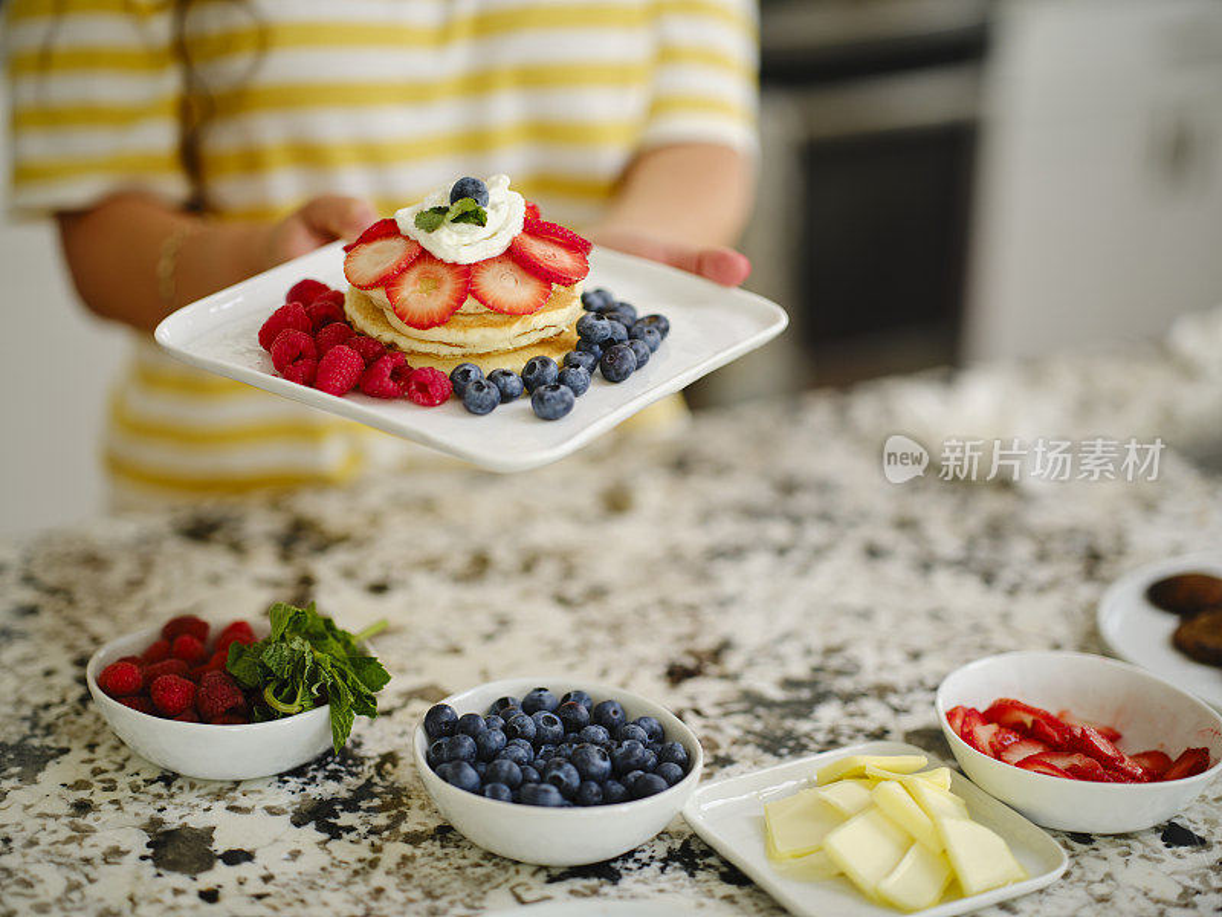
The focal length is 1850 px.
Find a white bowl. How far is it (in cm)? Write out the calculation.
Location: (561, 824)
Edge pixels: (429, 793), (695, 787)
Apparent size = √((695 − 429)² + (793 − 787)²) = 266 px
Physical size ≈ 11.0 cm
Distance = focal length × physical size / apparent size = 1850 × 11.0 / 266 = 76.5 cm
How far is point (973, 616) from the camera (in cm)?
97.4
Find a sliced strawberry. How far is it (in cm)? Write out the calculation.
Location: (428, 291)
Edge pixels: (391, 307), (469, 271)
Apparent size = √((469 − 391)² + (307 − 271)²) = 86 px
Physical size ≈ 3.7 cm
Distance = focal length × physical size / apparent size = 1850 × 3.7 / 86 = 79.6 cm
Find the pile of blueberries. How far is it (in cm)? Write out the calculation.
Location: (553, 752)
Edge pixels: (431, 743), (688, 761)
Apparent size = √((688 − 431)² + (761 − 743)²) = 258 px
Physical size ≈ 10.9 cm
Distance = focal length × physical size / apparent size = 1850 × 10.9 / 258 = 78.2 cm
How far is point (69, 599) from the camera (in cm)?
99.9
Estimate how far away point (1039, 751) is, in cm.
81.8
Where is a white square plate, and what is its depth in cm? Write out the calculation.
Location: (509, 427)
Edge pixels: (161, 344), (784, 326)
Apparent size = √((784 − 161)² + (344 − 326)²) = 623 px
Physical size ≈ 27.2 cm
Distance = focal length × physical size / apparent size = 1850 × 27.2 / 623 = 80.8 cm
